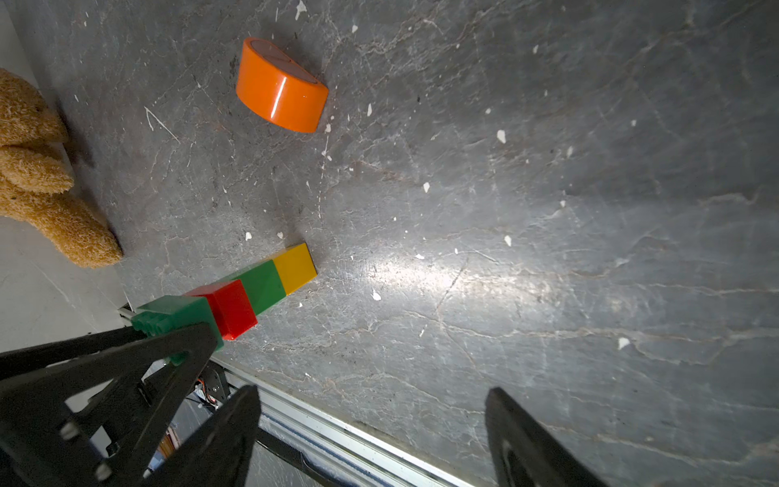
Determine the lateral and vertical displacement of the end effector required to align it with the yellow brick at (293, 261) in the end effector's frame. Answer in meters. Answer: 0.073 m left / 0.031 m down
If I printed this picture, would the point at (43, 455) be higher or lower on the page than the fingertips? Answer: lower
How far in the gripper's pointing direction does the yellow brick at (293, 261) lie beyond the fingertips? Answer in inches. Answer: 5.7 in
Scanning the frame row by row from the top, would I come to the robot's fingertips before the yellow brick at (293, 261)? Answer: no
